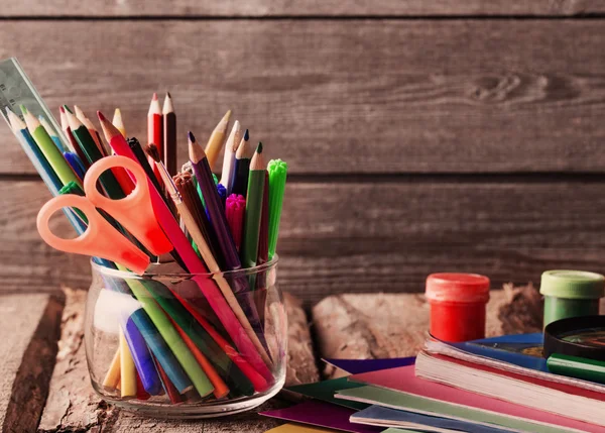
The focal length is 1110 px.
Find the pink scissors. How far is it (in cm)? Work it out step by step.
Pixel: (103, 229)
Endpoints: (44, 204), (171, 244)
Size in the image = √((171 − 44)² + (244 − 204)²) = 133 px
Physical size ≈ 6.7 cm
Distance = focal length × physical size / size in the image = 1110 × 6.7 / 133 = 55.9 cm
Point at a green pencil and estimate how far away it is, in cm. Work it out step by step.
Pixel: (170, 336)
Endpoints: (116, 263), (209, 394)
Size in the image = √((209 − 116)² + (394 − 263)²) = 161 px
Physical size ≈ 8.3 cm
Distance = focal length × physical size / size in the image = 1110 × 8.3 / 161 = 57.2 cm
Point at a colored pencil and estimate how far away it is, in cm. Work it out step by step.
Pixel: (192, 257)
Endpoints: (99, 112), (266, 379)
Size in the image = √((266 − 99)² + (379 − 112)²) = 315 px
Physical size ≈ 16.4 cm
Distance = focal length × physical size / size in the image = 1110 × 16.4 / 315 = 57.8 cm
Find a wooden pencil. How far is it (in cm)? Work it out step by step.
Pixel: (253, 209)
Endpoints: (248, 266), (259, 142)
Size in the image = √((259 − 248)² + (266 − 142)²) = 124 px
Physical size ≈ 6.6 cm
Distance = focal length × physical size / size in the image = 1110 × 6.6 / 124 = 59.1 cm
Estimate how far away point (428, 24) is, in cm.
87.4
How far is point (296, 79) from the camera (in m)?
0.877
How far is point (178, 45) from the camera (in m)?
0.866
